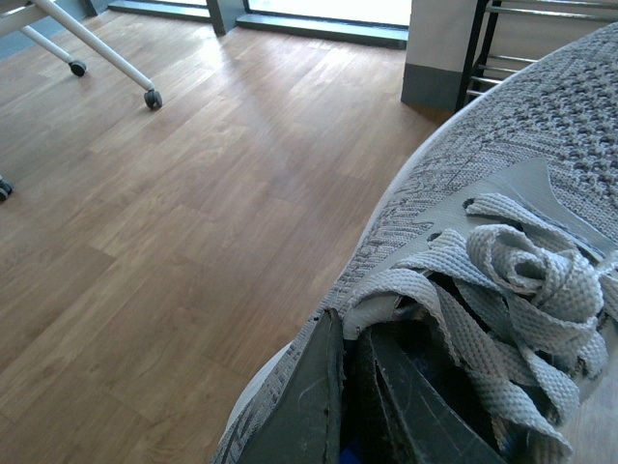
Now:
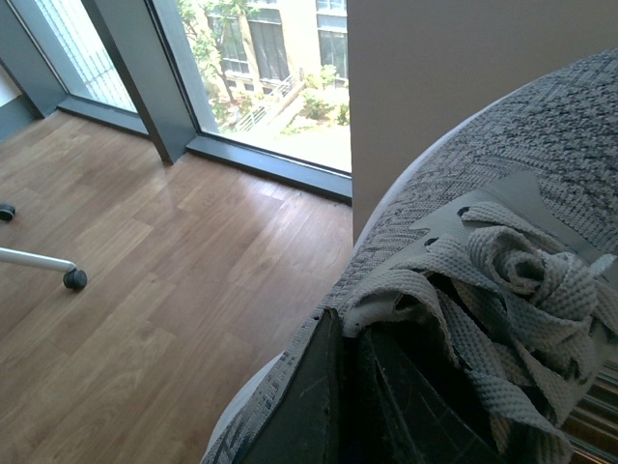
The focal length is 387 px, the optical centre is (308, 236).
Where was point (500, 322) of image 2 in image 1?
on the gripper
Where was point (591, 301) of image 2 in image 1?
on the gripper
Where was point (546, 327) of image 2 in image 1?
on the gripper
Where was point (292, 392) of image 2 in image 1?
on the gripper
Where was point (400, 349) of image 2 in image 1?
on the gripper
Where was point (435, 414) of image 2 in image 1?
on the gripper
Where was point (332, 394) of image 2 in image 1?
on the gripper
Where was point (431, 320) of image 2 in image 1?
on the gripper
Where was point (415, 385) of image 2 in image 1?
on the gripper
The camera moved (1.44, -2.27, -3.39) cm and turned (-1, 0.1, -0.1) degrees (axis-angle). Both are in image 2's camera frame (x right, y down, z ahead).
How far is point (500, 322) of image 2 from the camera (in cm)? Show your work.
In image 1: it moves with the camera, so can't triangulate
Depth by eye ~ 8.5 cm
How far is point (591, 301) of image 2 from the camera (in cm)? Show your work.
In image 1: it moves with the camera, so can't triangulate
Depth by eye ~ 7.8 cm
